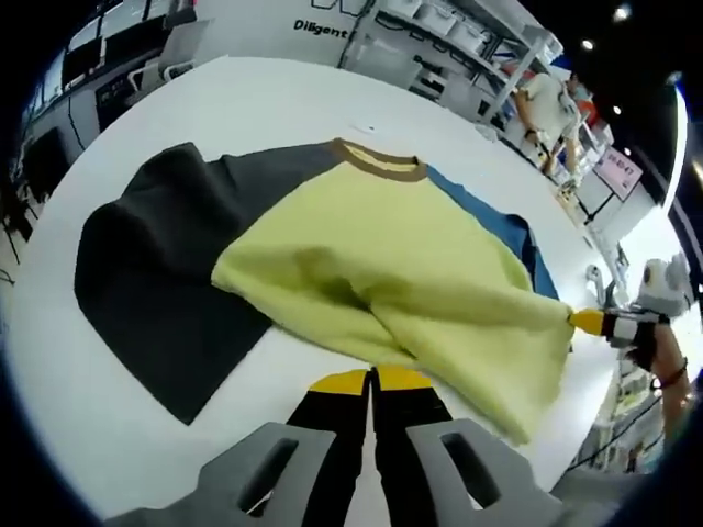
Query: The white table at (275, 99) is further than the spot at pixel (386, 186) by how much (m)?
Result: 0.068 m.
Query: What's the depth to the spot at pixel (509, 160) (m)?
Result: Roughly 0.713 m from the viewpoint.
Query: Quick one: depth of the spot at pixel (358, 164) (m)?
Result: 0.249 m from the camera.
